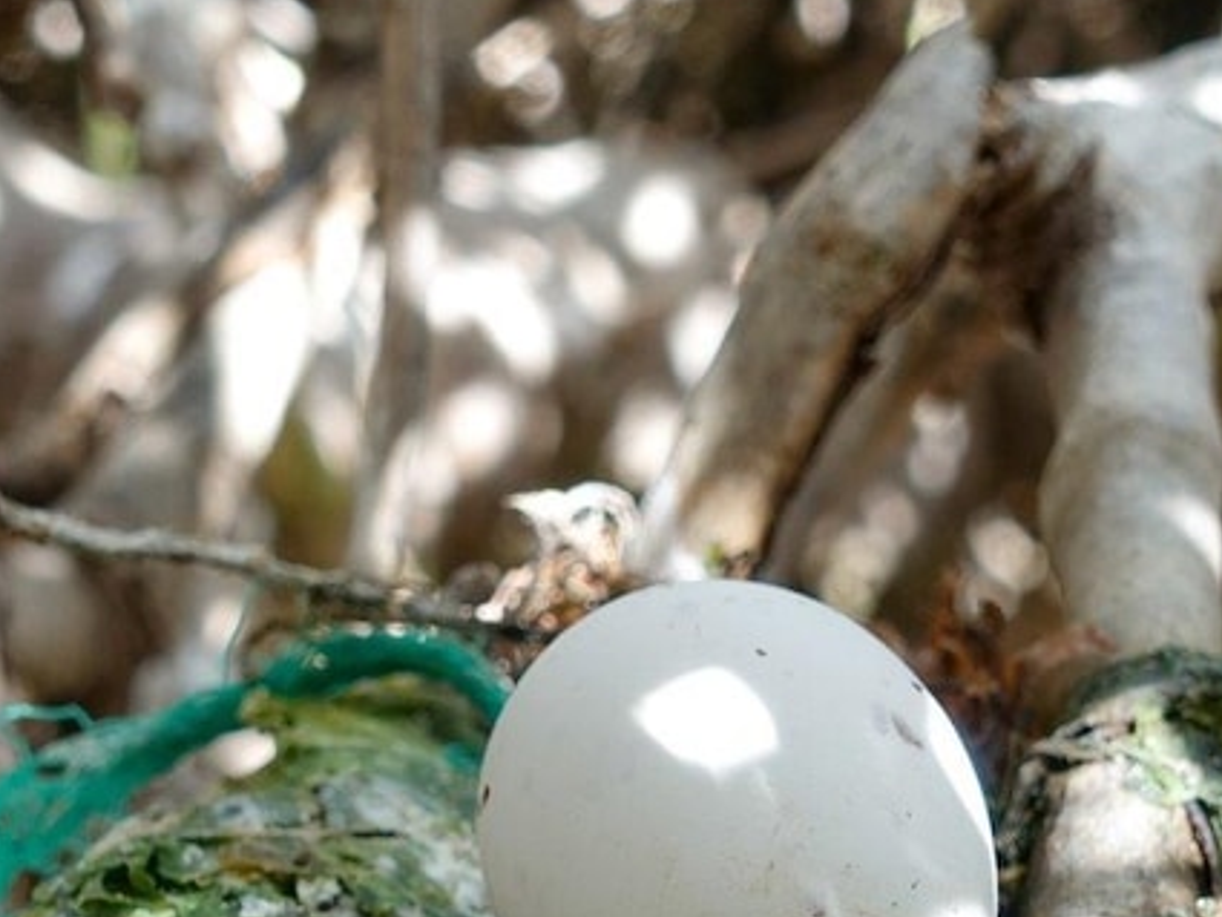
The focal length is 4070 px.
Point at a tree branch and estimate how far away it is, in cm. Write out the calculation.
Position in the image: (818, 306)
Endpoints: (668, 570), (973, 41)
Apparent size = sqrt((973 - 668)^2 + (570 - 41)^2) = 611 px
True size: about 5.0 cm
Depth = focal length * true size / apparent size = 4070 * 5.0 / 611 = 33.3 cm
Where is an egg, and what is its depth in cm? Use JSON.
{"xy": [740, 852], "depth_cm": 26.2}
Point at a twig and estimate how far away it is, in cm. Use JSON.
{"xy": [176, 550], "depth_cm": 30.9}
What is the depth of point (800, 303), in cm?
32.9
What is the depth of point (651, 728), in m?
0.27
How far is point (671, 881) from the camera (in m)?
0.26
